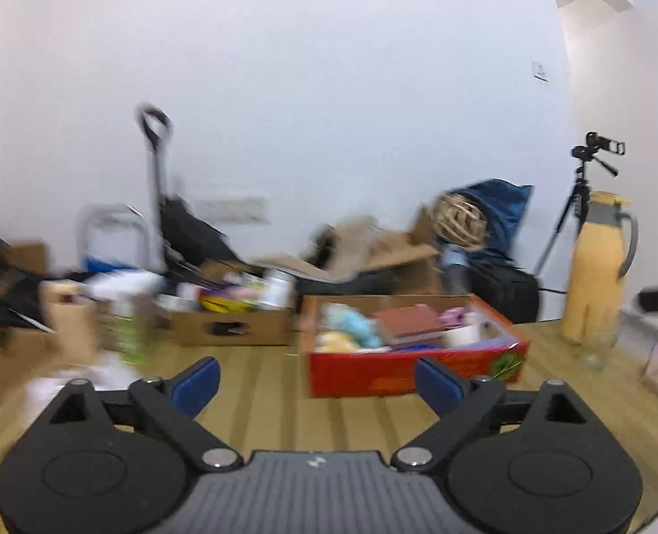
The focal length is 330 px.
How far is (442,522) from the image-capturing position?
40mm

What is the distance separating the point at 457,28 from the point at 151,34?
3.959 ft

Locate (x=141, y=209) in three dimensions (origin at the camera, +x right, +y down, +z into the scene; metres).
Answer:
(-0.686, -0.216, 1.069)

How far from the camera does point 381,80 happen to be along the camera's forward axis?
41.65 inches

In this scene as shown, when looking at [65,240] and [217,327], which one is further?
[65,240]

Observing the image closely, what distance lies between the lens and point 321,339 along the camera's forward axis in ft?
1.598

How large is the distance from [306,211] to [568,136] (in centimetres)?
126.0

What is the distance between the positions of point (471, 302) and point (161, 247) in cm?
81.5

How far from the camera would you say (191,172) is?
3.500 ft

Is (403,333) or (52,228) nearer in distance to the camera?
(403,333)

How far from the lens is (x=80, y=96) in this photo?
0.919m

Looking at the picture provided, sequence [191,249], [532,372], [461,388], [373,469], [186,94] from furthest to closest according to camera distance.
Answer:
1. [186,94]
2. [191,249]
3. [532,372]
4. [461,388]
5. [373,469]

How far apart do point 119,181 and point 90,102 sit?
0.379m

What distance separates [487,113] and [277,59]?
82.4 centimetres

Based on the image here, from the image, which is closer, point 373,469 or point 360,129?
point 373,469

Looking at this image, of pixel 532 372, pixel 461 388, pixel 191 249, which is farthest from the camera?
pixel 191 249

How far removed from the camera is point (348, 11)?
3.214 feet

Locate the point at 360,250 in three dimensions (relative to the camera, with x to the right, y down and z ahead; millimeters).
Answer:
(77, -41, 805)

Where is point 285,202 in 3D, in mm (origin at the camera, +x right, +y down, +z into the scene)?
(-147, -223, 1127)

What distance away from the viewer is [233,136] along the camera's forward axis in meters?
1.057

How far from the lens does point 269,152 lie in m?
1.082

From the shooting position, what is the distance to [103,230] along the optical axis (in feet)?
3.492

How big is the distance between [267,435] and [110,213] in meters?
1.112
